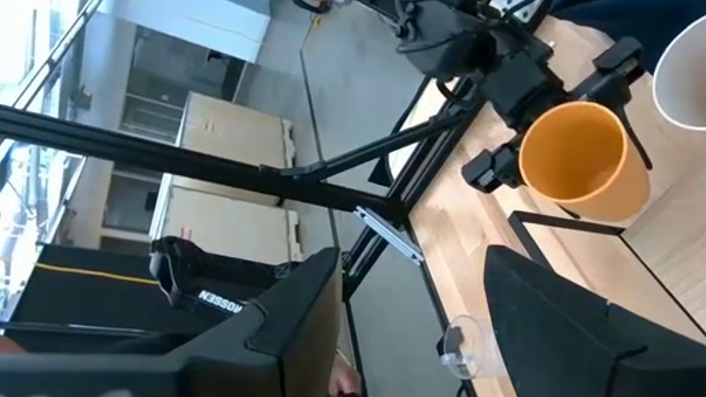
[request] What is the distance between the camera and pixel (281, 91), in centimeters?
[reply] roughly 537.2 centimeters
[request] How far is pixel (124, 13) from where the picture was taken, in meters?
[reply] roughly 5.000 meters
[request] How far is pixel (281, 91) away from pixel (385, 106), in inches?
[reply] roughly 112.3 inches
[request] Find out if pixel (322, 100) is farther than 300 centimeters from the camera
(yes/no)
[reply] yes
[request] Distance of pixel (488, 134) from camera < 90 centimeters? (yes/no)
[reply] yes
